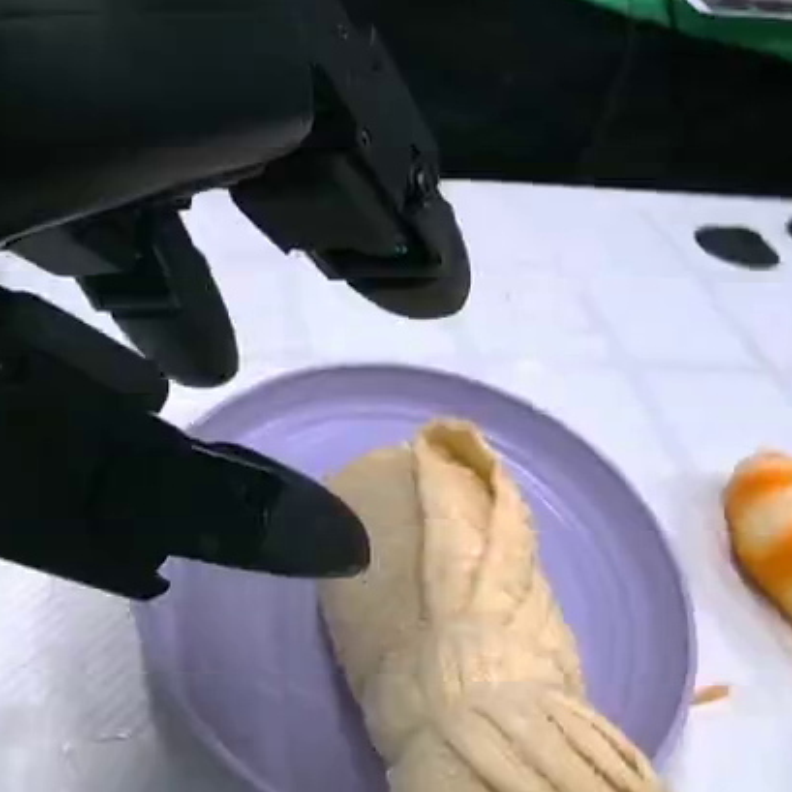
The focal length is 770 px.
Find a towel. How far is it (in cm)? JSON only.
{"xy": [481, 634], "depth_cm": 19.5}
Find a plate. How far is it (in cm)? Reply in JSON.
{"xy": [628, 547], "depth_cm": 29.8}
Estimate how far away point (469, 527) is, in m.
0.226
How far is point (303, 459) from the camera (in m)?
0.329
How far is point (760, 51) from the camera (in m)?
0.749
